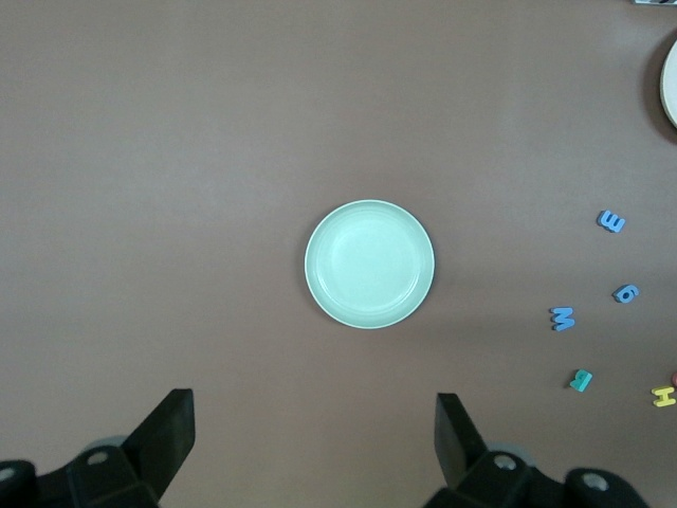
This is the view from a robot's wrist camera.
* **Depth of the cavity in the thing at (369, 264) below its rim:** 0.021 m
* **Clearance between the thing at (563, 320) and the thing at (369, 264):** 0.209 m
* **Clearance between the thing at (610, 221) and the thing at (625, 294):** 0.088 m
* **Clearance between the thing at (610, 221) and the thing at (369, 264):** 0.276 m
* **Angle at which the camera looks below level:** 86 deg
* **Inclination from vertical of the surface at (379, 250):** 90 deg
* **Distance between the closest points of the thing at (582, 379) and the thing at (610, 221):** 0.230 m
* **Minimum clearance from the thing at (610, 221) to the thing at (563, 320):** 0.139 m
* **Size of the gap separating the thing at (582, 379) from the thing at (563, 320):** 0.073 m
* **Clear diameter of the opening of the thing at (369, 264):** 0.189 m
